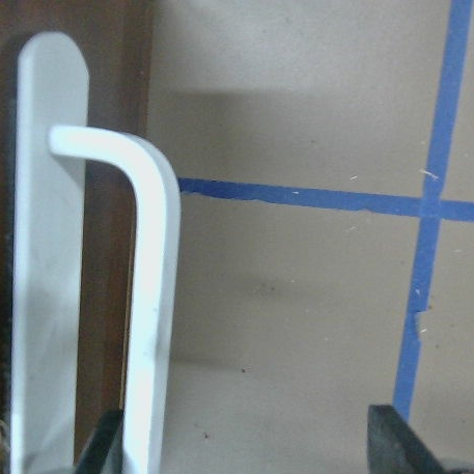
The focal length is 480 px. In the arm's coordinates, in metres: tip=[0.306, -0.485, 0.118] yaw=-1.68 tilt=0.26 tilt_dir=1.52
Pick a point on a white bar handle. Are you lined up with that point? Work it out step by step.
White bar handle: pixel (151, 312)
Going straight down, the gripper lands at: (287, 329)
Gap right in the picture ≈ -0.015 m
Gap up in the picture ≈ 0.048 m
Picture right, in the arm's axes = (cos(yaw), sin(yaw)) = (cos(-1.68), sin(-1.68)) = (-0.109, -0.994)
Picture up, in the arm's axes = (-sin(yaw), cos(yaw)) = (0.994, -0.109)
Move = gap right × picture right + gap up × picture up = -0.015 × (-0.109, -0.994) + 0.048 × (0.994, -0.109) = (0.049, 0.010) m
New position = tip + move = (0.306, -0.485) + (0.049, 0.010) = (0.355, -0.475) m
Length of the move = √(0.049² + 0.010²) = 0.050 m
Lined up (within 0.02 m)? 0.050 ≥ 0.02, so no
